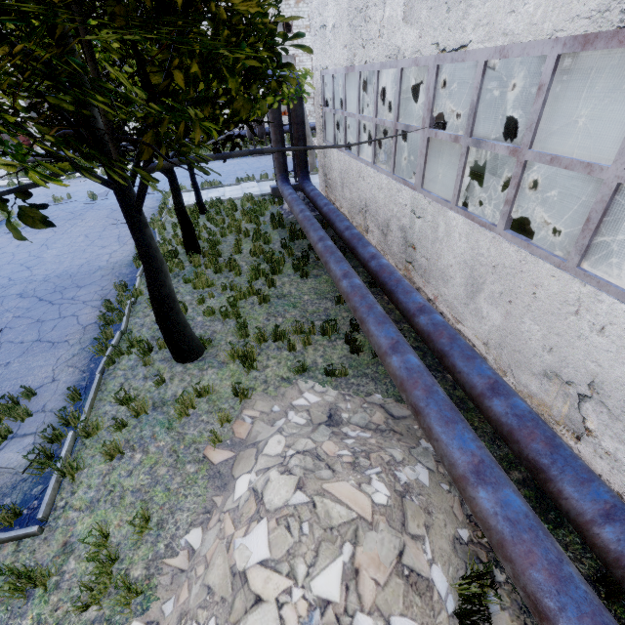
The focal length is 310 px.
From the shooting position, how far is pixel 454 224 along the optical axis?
20.4ft

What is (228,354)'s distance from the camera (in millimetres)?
7035

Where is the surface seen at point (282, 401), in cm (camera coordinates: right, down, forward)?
(-58, 175, 611)

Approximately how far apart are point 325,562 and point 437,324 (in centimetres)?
403

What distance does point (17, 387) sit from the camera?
6.96 m

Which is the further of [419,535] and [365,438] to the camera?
[365,438]

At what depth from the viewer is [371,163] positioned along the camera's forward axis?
9445 millimetres

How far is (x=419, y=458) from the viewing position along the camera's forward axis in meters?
4.79

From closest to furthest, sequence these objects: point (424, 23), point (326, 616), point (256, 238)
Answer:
point (326, 616), point (424, 23), point (256, 238)

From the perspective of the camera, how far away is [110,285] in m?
10.4

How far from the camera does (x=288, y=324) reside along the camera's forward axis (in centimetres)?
804

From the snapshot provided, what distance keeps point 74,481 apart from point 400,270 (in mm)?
8455

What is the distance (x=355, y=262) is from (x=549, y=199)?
569 cm

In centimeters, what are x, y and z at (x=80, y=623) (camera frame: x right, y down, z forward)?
(-279, 375, 376)

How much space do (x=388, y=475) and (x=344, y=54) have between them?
1157cm

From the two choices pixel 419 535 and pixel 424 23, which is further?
pixel 424 23

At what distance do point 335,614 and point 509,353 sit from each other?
15.2 ft

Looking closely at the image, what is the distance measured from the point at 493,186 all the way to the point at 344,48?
6.87 m

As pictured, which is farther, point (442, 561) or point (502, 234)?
point (502, 234)

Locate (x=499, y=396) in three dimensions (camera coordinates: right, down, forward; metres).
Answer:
(2.63, 1.19, 4.39)

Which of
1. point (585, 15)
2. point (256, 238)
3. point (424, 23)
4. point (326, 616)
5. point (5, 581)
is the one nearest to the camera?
point (326, 616)

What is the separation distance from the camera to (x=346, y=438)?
4.98m

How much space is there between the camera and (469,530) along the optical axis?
4.21 m
